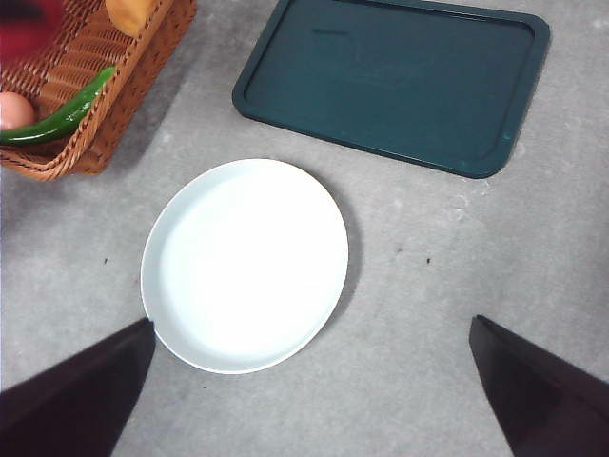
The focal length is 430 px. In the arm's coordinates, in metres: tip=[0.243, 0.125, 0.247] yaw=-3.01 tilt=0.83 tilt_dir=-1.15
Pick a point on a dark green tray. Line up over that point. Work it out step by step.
Dark green tray: at (394, 81)
Spot straight below the gripper: (400, 383)
Gap right in the picture ≈ 0.017 m
Gap up in the picture ≈ 0.267 m
Picture right, in the arm's axes = (cos(yaw), sin(yaw)) = (cos(-3.01), sin(-3.01)) = (-0.991, -0.131)
Picture up, in the arm's axes = (-sin(yaw), cos(yaw)) = (0.131, -0.991)
Move = gap right × picture right + gap up × picture up = 0.017 × (-0.991, -0.131) + 0.267 × (0.131, -0.991) = (0.018, -0.267) m
Target = tip + move = (0.243, 0.125) + (0.018, -0.267) = (0.261, -0.142) m
Length of the move = √(0.018² + (-0.267)²) = 0.268 m
Lined up to begin with (within 0.02 m)? 0.268 ≥ 0.02, so no
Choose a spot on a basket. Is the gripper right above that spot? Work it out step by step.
Basket: at (90, 86)
Spot straight below the gripper: (400, 383)
Gap right in the picture ≈ -0.268 m
Gap up in the picture ≈ 0.271 m
Picture right, in the arm's axes = (cos(yaw), sin(yaw)) = (cos(-3.01), sin(-3.01)) = (-0.991, -0.131)
Picture up, in the arm's axes = (-sin(yaw), cos(yaw)) = (0.131, -0.991)
Move = gap right × picture right + gap up × picture up = -0.268 × (-0.991, -0.131) + 0.271 × (0.131, -0.991) = (0.301, -0.233) m
Target = tip + move = (0.243, 0.125) + (0.301, -0.233) = (0.544, -0.108) m
Length of the move = √(0.301² + (-0.233)²) = 0.381 m
Lined up (within 0.02 m)? 0.381 ≥ 0.02, so no
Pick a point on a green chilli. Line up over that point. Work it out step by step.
Green chilli: at (59, 116)
Spot straight below the gripper: (400, 383)
Gap right in the picture ≈ -0.297 m
Gap up in the picture ≈ 0.241 m
Picture right, in the arm's axes = (cos(yaw), sin(yaw)) = (cos(-3.01), sin(-3.01)) = (-0.991, -0.131)
Picture up, in the arm's axes = (-sin(yaw), cos(yaw)) = (0.131, -0.991)
Move = gap right × picture right + gap up × picture up = -0.297 × (-0.991, -0.131) + 0.241 × (0.131, -0.991) = (0.326, -0.200) m
Target = tip + move = (0.243, 0.125) + (0.326, -0.200) = (0.569, -0.075) m
Length of the move = √(0.326² + (-0.200)²) = 0.382 m
Lined up to begin with (within 0.02 m)? 0.382 ≥ 0.02, so no
